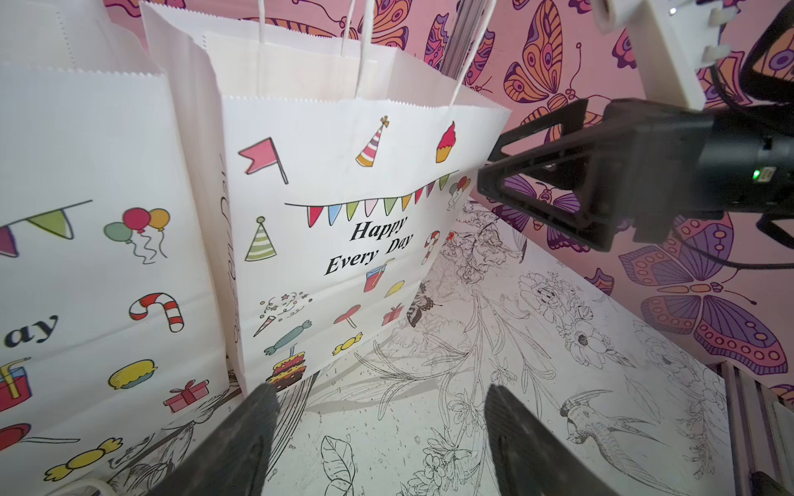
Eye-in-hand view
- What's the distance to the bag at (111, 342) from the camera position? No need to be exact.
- The z-distance from the camera to the bag at (111, 342) is 163 mm.
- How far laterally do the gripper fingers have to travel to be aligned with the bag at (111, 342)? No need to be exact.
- To line the gripper up with the bag at (111, 342), it needs to move 159 mm left.
